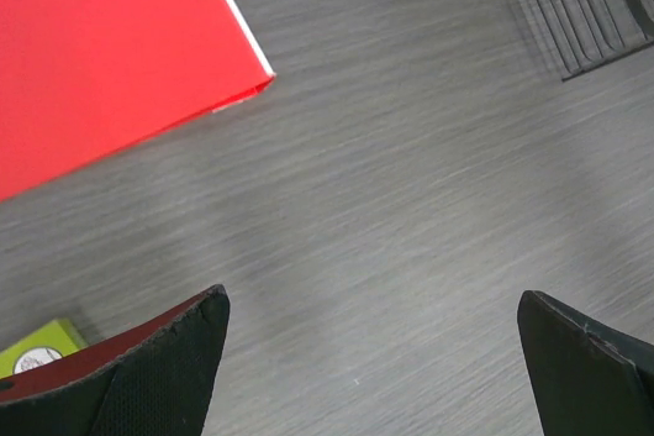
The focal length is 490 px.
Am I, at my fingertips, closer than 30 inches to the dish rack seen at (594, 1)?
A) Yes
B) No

A

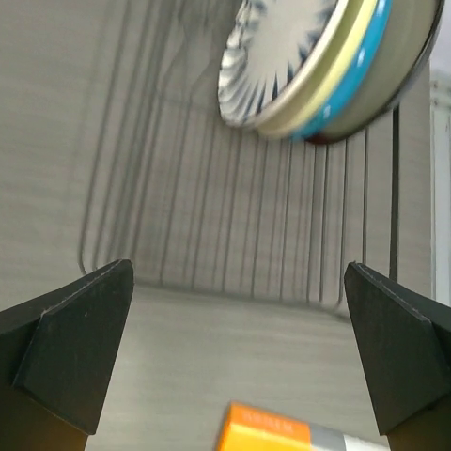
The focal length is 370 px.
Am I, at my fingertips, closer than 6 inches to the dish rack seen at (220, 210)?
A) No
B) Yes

A

